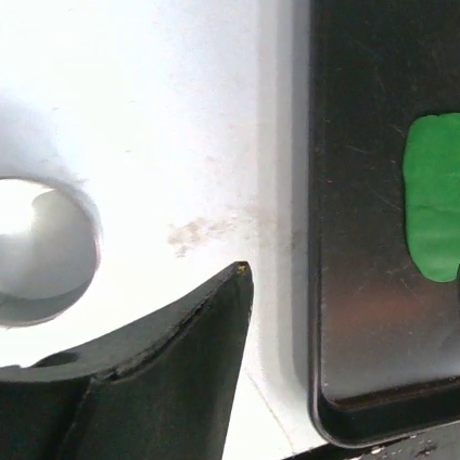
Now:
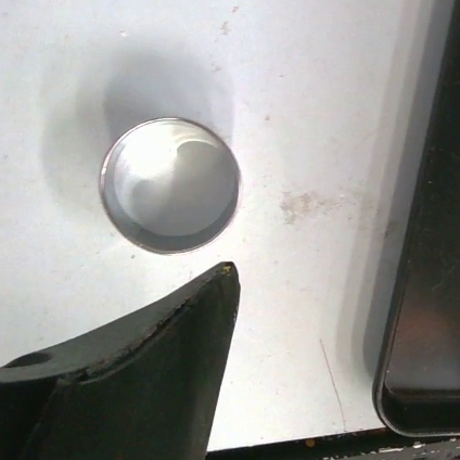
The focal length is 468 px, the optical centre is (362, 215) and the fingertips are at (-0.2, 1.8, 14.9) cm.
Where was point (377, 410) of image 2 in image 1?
[316, 428]
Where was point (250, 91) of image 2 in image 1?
[99, 125]
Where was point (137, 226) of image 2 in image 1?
[2, 294]
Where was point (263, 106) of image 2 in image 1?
[118, 138]
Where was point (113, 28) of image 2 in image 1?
out of view
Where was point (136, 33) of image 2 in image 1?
out of view
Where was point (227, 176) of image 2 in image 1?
[88, 226]
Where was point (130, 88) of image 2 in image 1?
out of view
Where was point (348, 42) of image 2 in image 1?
[203, 49]
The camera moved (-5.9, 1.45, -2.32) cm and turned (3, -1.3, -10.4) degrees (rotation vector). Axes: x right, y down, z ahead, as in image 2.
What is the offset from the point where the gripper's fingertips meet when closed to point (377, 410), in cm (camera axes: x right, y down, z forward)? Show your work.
Match in image 1: (316, 428)
Lens distortion: small
With the camera's turn undone = (316, 428) rotated by (-3, 1.3, 10.4) degrees = (285, 446)
Parallax in x = 285 - 377 = -92 px
Pixels from centre = 285 - 362 = -77 px
Depth = (focal length × move right - pixels from centre × move ahead) / parallax = (468 × (-5.9) - (-77) × (-2.32)) / (-92) = (-2761.2 - 178.64) / (-92) = -2939.84 / (-92) = 32.0 cm
Right of the camera = (x - centre x) × depth / focal length = (377 - 362) × 32.0 / 468 = 1.0 cm
Down from the camera = (y - centre y) × depth / focal length = (410 - 215) × 32.0 / 468 = 13.3 cm
From the fingertips = (right, down, depth) - fingertips = (1.0, 13.3, 32.0) - (-0.2, 1.8, 14.9) = (1.2, 11.5, 17.1) cm
Would the fingertips close on that exact spot? no
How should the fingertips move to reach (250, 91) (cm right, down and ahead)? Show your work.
Match in image 1: (99, 125)
Lens distortion: small
With the camera's turn undone = (99, 125) rotated by (-3, 1.3, 10.4) degrees = (133, 107)
Parallax in x = 133 - 250 = -117 px
Pixels from centre = 133 - 362 = -229 px
Depth = (focal length × move right - pixels from centre × move ahead) / parallax = (468 × (-5.9) - (-229) × (-2.32)) / (-117) = (-2761.2 - 531.28) / (-117) = -3292.48 / (-117) = 28.1 cm
Right of the camera = (x - centre x) × depth / focal length = (250 - 362) × 28.1 / 468 = -6.7 cm
Down from the camera = (y - centre y) × depth / focal length = (91 - 215) × 28.1 / 468 = -7.4 cm
From the fingertips = (right, down, depth) - fingertips = (-6.7, -7.4, 28.1) - (-0.2, 1.8, 14.9) = (-6.5, -9.2, 13.2) cm
Would the fingertips close on that exact spot? no
